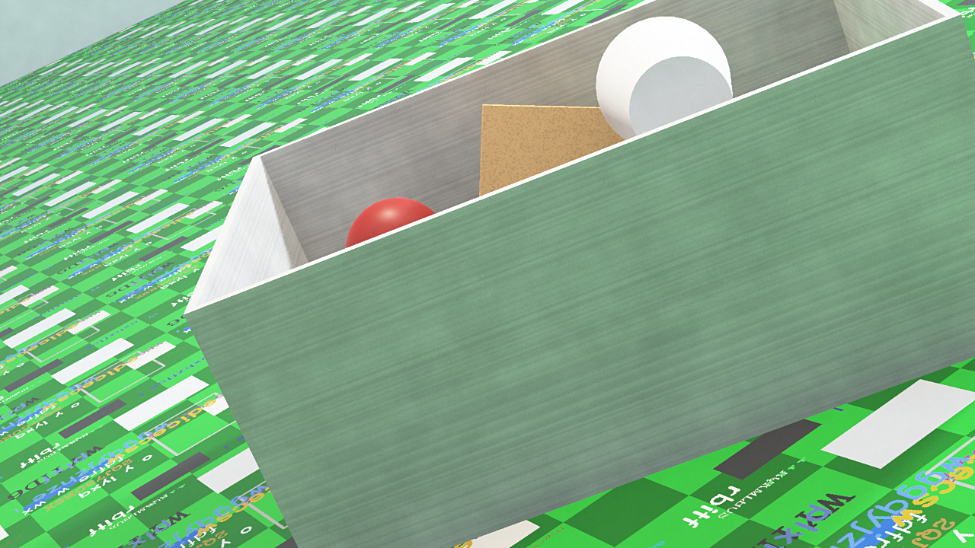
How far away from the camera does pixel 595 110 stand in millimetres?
920

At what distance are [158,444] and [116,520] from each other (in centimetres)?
10.7

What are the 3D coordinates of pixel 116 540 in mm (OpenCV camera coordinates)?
(-235, 169, 1014)

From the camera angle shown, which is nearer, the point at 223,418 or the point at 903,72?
the point at 903,72

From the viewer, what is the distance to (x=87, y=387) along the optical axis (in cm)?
133.7

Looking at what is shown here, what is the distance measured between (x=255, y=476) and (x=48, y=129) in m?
1.972

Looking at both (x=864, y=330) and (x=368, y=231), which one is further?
(x=368, y=231)

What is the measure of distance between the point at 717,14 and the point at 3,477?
63.2 cm

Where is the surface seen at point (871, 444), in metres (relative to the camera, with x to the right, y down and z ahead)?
(0.184, 0.082, 0.766)

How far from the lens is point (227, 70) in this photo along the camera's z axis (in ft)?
8.777

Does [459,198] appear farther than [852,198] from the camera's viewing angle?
Yes

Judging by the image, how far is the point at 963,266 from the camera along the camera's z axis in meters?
0.789

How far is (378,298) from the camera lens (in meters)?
0.787

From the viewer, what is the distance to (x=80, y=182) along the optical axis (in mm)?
2240

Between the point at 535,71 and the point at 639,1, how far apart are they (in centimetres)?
89.4

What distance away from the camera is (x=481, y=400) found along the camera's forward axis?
2.646ft

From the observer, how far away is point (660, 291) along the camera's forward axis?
31.08 inches
